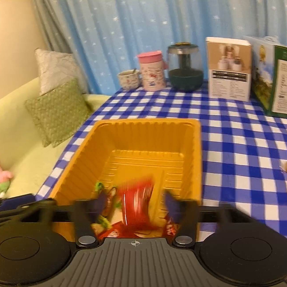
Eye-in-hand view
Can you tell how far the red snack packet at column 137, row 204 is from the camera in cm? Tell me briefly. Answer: It's roughly 13 cm from the lens.
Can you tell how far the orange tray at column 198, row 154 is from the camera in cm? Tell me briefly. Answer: It's roughly 23 cm from the lens.
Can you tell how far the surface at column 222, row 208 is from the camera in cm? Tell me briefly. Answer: It's roughly 8 cm from the lens.
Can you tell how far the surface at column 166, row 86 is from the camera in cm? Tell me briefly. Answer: It's roughly 59 cm from the lens.
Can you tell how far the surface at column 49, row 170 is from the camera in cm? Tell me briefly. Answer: It's roughly 85 cm from the lens.
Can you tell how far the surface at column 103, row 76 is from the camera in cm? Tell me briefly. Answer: It's roughly 114 cm from the lens.
